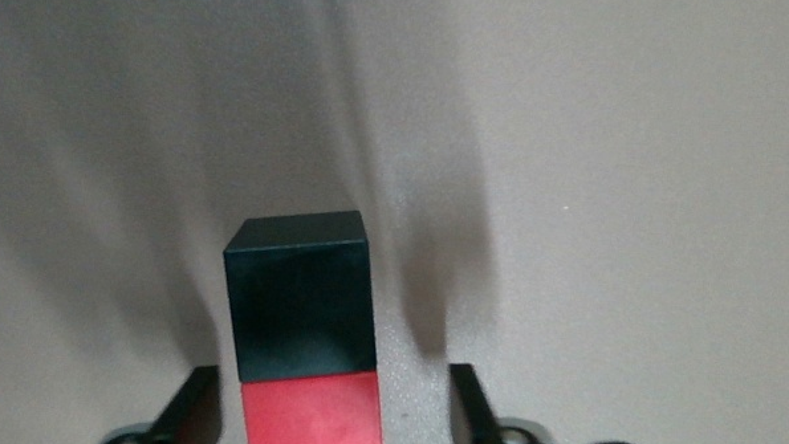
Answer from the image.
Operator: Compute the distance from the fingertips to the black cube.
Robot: 63 millimetres
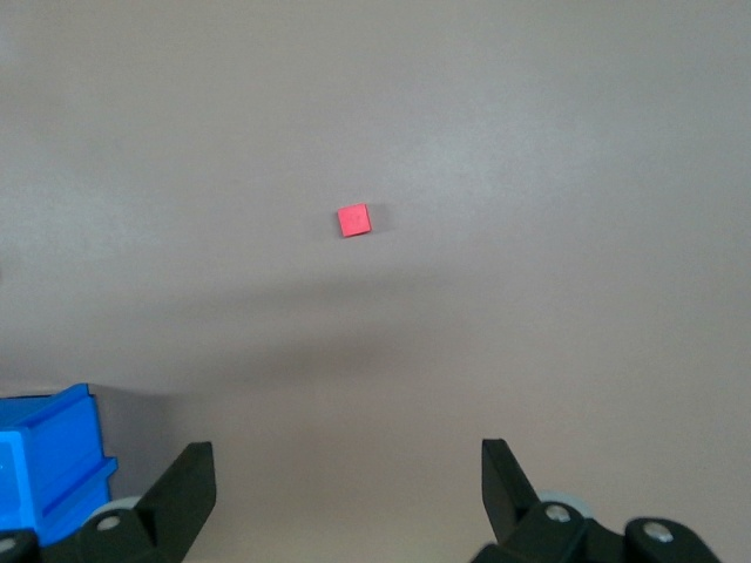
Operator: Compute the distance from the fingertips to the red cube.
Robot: 428 millimetres
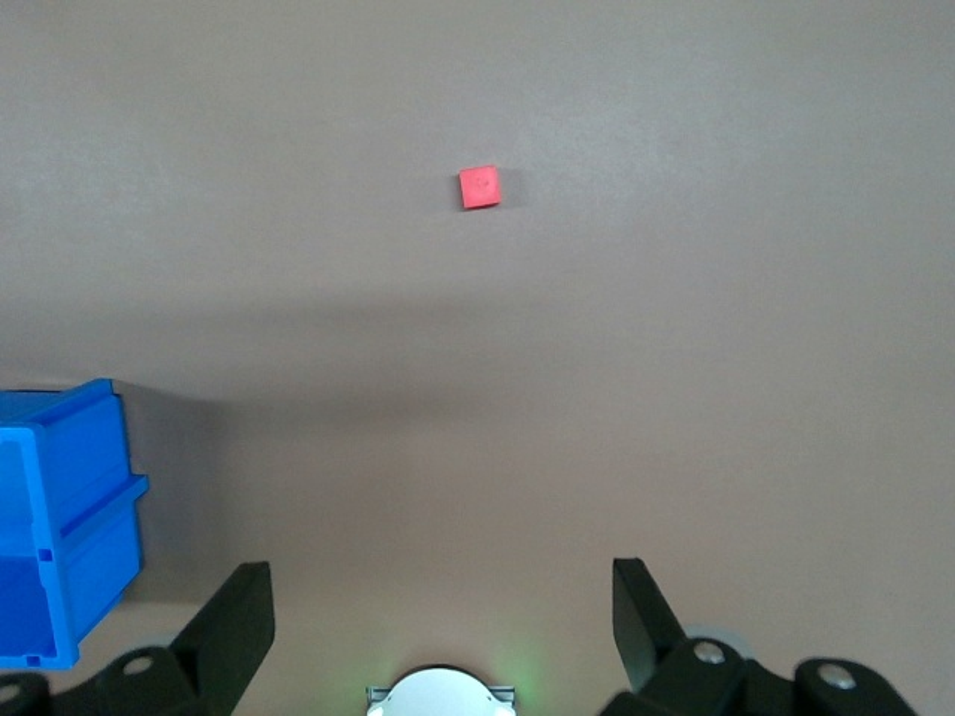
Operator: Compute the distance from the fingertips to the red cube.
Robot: 445 millimetres
